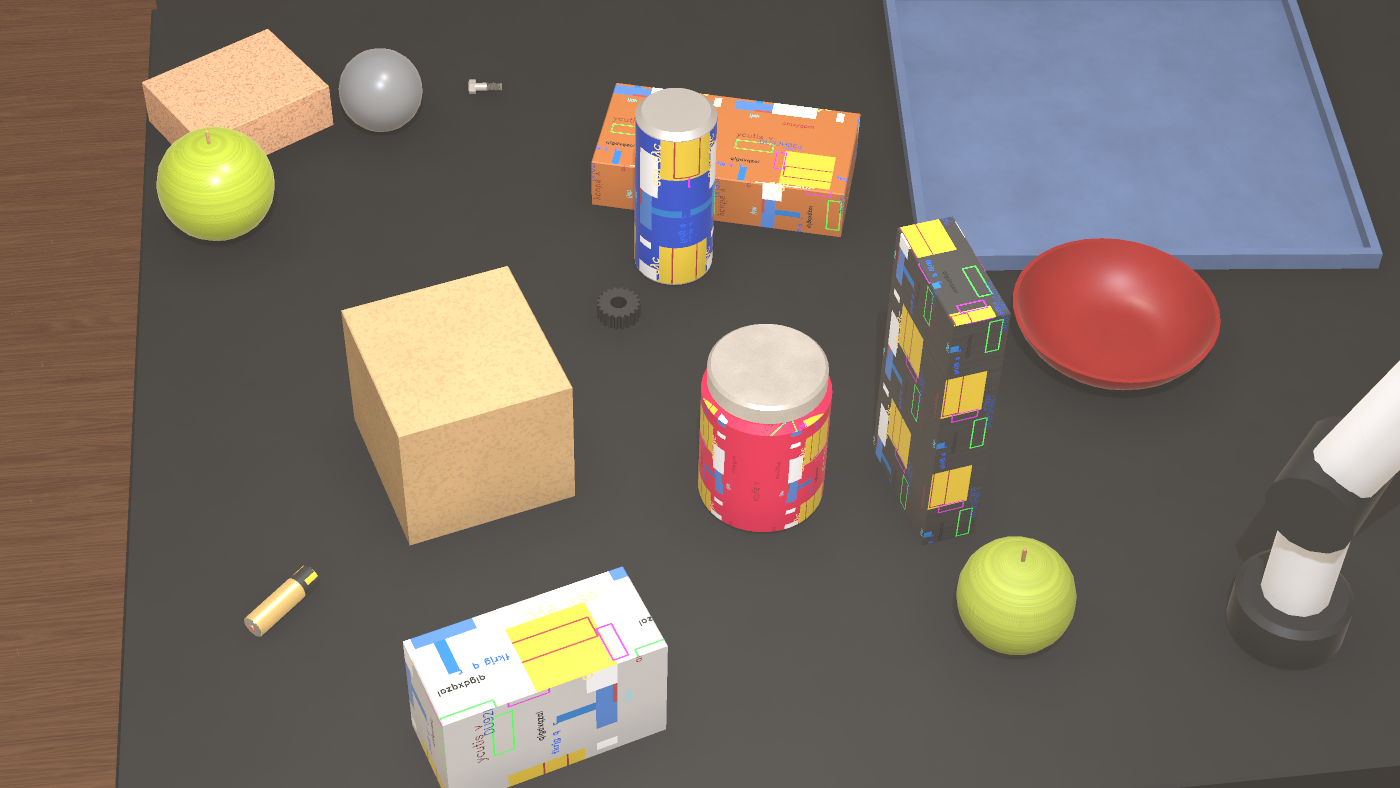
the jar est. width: 0.08 metres.
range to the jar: 1.36 metres.
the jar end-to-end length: 0.13 metres.
